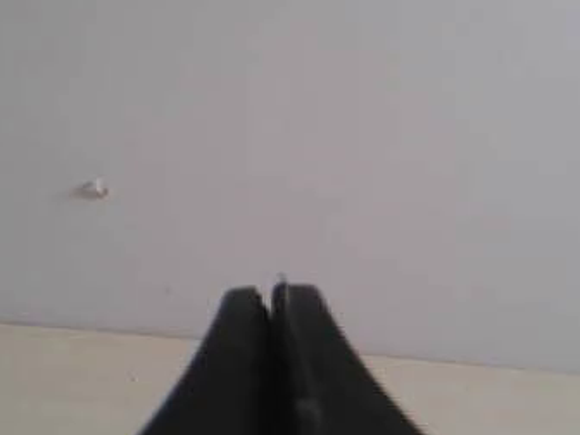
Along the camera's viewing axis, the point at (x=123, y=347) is 74.1 cm out.
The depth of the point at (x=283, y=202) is 75.8 cm.
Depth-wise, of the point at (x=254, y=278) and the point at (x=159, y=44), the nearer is the point at (x=159, y=44).
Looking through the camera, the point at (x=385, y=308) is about 83.9 cm away.
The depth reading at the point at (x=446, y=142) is 78.5 cm.
